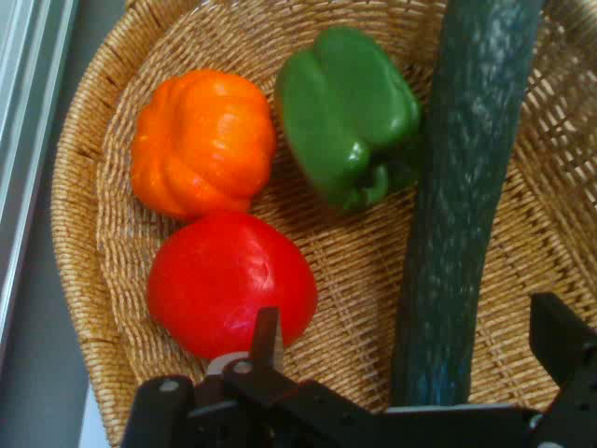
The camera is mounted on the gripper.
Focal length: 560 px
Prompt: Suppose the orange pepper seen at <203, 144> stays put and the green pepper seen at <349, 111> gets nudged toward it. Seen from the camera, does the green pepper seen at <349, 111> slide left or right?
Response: left

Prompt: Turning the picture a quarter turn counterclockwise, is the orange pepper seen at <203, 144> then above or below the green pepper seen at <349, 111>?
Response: below

